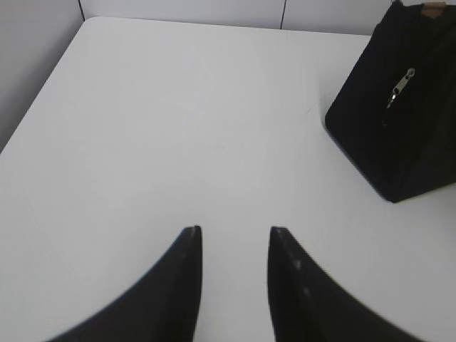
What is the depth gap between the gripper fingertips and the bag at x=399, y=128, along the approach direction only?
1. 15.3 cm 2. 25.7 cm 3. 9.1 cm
2
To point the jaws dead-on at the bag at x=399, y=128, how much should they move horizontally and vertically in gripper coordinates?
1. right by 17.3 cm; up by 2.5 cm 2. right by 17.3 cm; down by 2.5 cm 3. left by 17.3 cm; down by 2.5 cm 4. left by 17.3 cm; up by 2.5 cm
2
